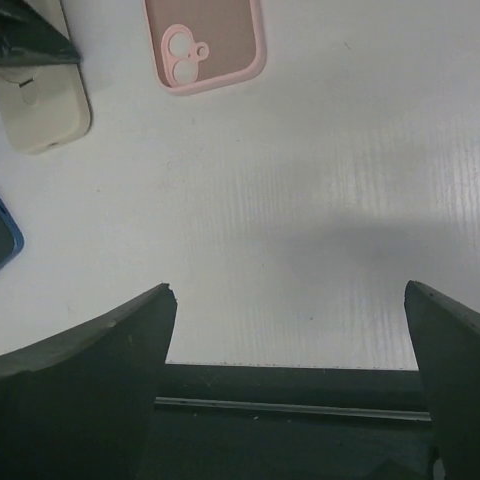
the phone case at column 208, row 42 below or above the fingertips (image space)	above
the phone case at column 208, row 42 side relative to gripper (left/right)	left
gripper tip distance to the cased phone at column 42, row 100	26 cm
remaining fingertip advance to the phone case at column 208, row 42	18 cm
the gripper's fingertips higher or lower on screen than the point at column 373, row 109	lower
